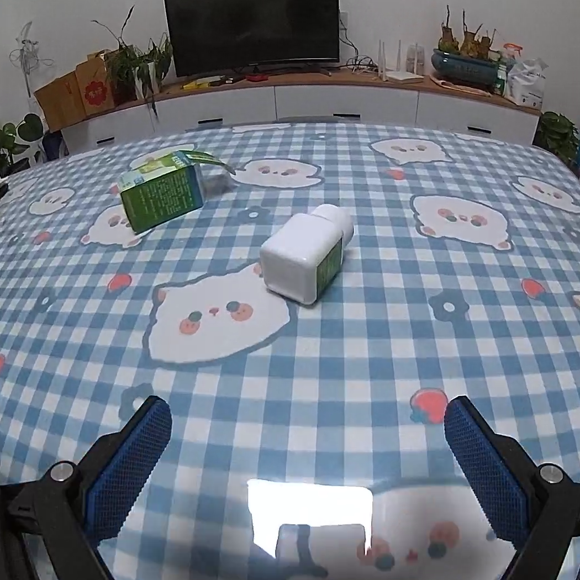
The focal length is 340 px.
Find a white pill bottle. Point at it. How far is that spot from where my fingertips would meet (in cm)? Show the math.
Where the fingertips would meet: pixel (314, 400), depth: about 12.9 cm
White pill bottle: pixel (301, 257), depth: about 20.5 cm
Ahead = object depth - fingertip depth = 20.5 - 12.9 = 7.6 cm
Right of the fingertips: about -0.7 cm
Down from the fingertips: about -6.7 cm
Total distance = sqrt(ahead^2 + right^2 + down^2) = sqrt(7.6^2 + (-0.7)^2 + (-6.7)^2) = 10.2 cm
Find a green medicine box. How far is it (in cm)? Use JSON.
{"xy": [163, 190], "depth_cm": 28.4}
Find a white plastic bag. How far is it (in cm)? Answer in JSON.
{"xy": [525, 75], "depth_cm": 96.1}
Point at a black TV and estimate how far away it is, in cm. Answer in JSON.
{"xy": [270, 17], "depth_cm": 100.1}
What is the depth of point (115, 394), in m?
0.189
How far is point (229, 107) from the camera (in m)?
1.203
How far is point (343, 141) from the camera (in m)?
0.412
